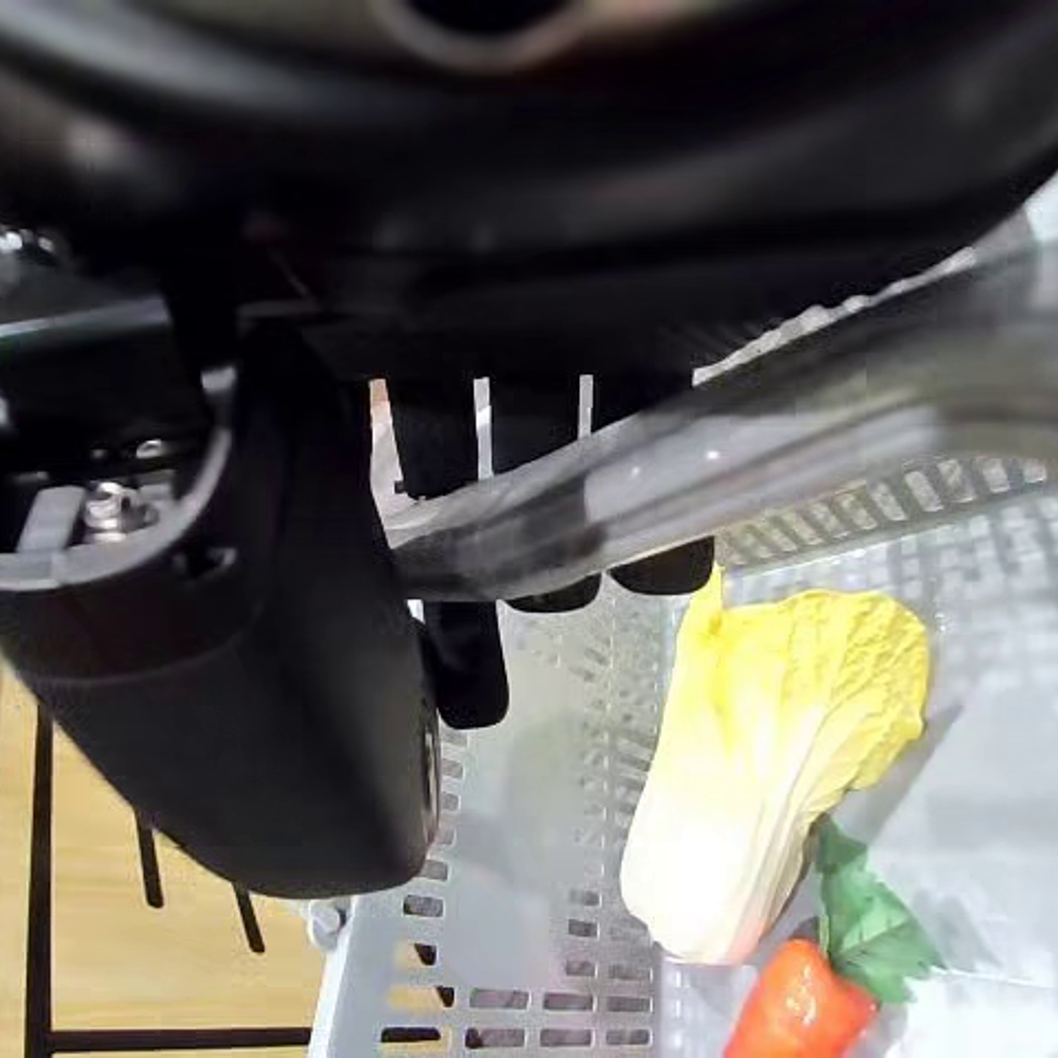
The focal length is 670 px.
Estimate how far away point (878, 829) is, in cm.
28.3
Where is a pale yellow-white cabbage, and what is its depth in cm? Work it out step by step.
Pixel: (774, 752)
Edge pixels: (731, 961), (823, 589)
Apparent size = sqrt((823 - 731)**2 + (961 - 589)**2) = 383 px
Physical size ~ 15.5 cm
Distance from the camera = focal length * physical size / apparent size = 670 * 15.5 / 383 = 27.1 cm
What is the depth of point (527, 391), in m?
0.103
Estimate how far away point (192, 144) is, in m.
0.045
